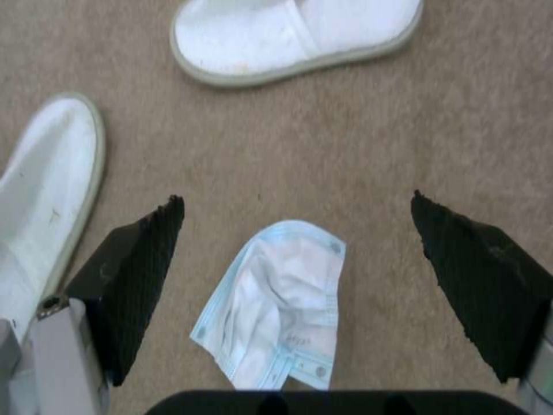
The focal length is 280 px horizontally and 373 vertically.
- the depth at the surface at [15, 284]? Answer in a sentence.
- That's 26.4 centimetres.
- Relative to the camera, is the surface at [192, 22] nearer than the crumpled pale-blue face mask @ [276, 305]? (Y/N)
- N
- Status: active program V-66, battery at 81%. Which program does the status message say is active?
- V-66
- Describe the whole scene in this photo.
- A gripper with two black textured fingers hovers over a beige-brown carpet. Between the fingers lies a crumpled white and pale-blue face mask. Two white slip-on shoes or slippers are partly in view, one at the top and one on the left.
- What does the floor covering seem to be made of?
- It seems to be made of short-pile carpet fibre.
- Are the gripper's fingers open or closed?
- Open
